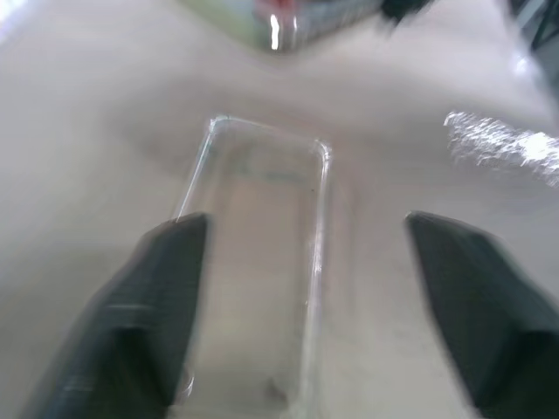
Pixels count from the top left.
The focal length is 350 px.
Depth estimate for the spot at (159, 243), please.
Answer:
0.076 meters
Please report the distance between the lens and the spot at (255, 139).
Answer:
0.173 meters
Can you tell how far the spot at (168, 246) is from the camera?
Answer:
0.076 meters
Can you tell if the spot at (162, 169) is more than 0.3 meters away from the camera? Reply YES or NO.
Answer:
NO
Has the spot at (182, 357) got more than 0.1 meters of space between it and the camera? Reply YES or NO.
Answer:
NO
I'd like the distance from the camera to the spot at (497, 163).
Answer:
0.205 meters
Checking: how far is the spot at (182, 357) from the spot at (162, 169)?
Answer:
0.098 meters
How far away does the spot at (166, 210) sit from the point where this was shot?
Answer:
0.138 meters
